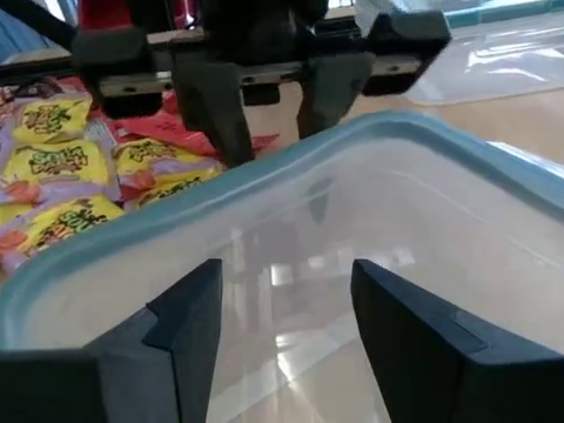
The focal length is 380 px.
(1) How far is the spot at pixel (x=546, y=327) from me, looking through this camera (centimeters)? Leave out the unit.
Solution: 15.3
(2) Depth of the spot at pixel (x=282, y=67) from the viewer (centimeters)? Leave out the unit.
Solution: 17.5
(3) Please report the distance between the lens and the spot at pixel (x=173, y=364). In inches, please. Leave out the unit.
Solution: 2.4
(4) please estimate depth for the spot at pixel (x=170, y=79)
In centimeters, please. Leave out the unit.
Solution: 17.9
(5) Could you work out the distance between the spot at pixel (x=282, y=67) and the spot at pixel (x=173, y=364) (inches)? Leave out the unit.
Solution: 5.8
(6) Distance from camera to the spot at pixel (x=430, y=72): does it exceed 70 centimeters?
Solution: No.
